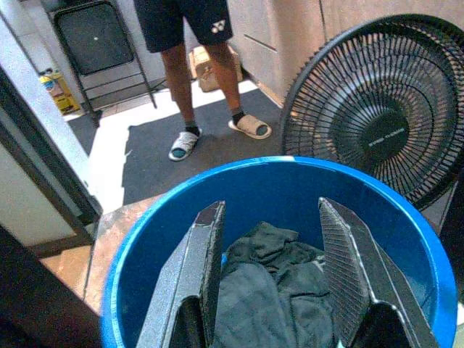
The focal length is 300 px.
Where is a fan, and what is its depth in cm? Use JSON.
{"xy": [374, 105], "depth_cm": 45.7}
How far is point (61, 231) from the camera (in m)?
1.035
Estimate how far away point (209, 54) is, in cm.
129.5
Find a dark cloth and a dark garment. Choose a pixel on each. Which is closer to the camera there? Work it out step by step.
Dark cloth: pixel (272, 304), depth ≈ 34.5 cm
Dark garment: pixel (150, 11), depth ≈ 109.3 cm
Depths: 34.5 < 109.3
Closer to the camera: dark cloth
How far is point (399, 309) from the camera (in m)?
0.065
